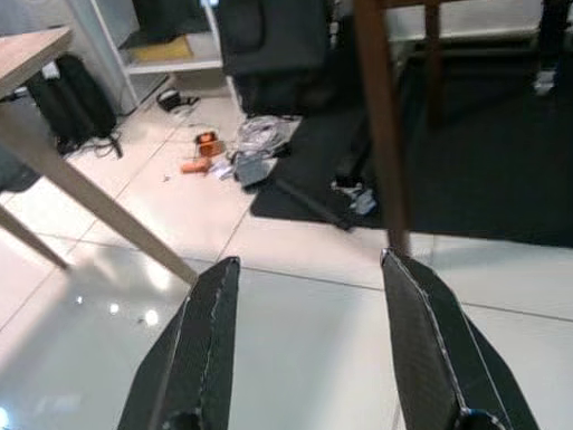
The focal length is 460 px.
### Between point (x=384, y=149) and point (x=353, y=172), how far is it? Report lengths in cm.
~31.1 centimeters.

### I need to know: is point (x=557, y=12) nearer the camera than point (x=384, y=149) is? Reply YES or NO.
NO.

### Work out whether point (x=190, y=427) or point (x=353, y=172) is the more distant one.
Point (x=353, y=172).

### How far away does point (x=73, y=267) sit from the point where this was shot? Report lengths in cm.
~128.4 centimeters.

